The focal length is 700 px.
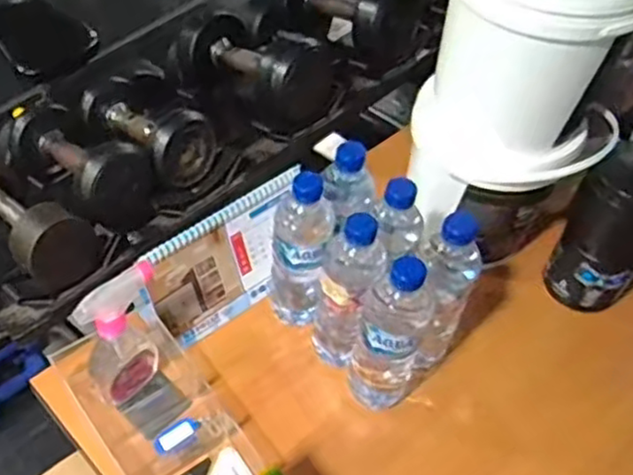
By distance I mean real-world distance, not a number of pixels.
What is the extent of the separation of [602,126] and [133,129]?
0.612m

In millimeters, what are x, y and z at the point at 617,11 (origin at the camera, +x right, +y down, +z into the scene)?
(264, -201, 676)

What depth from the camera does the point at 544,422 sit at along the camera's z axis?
84.9cm

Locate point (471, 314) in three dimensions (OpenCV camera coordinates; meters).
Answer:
(0.194, 0.099, 0.931)

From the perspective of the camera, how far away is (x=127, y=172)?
0.843m

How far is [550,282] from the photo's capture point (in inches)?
37.45

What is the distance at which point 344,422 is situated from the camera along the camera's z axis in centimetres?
81.0

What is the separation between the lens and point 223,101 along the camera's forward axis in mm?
1210

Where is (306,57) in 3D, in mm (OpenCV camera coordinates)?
(-17, -260, 1028)

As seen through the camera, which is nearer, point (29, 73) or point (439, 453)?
point (439, 453)

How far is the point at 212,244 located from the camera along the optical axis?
83.9 centimetres

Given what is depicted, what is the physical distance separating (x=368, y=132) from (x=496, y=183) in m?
1.575

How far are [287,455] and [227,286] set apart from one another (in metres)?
0.222

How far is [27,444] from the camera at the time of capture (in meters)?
1.707

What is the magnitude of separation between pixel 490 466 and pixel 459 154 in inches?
13.91

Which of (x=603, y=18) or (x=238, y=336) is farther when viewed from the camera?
(x=238, y=336)

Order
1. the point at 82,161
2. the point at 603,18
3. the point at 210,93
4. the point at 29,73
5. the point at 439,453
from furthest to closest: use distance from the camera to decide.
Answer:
the point at 29,73 > the point at 210,93 > the point at 82,161 > the point at 439,453 > the point at 603,18

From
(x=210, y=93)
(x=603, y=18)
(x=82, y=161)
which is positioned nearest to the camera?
(x=603, y=18)

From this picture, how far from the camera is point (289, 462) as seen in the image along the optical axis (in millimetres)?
760

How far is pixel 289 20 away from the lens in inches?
50.42

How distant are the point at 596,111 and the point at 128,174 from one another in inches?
22.26

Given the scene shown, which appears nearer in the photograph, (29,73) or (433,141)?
(433,141)

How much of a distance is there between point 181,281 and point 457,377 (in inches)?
13.69
